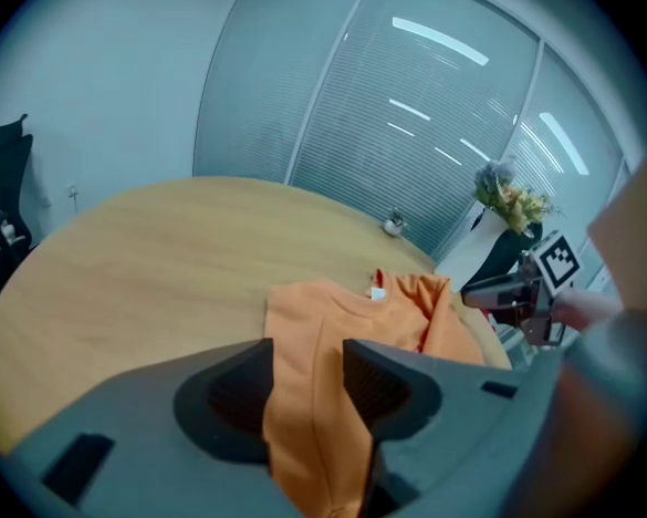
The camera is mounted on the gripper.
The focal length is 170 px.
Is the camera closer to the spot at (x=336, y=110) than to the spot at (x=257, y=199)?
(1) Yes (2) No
2
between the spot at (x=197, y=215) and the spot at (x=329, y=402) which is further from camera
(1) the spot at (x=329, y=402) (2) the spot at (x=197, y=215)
2
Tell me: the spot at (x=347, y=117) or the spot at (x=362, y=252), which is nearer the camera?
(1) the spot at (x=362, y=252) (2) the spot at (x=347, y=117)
1
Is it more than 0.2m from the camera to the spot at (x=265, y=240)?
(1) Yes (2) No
1
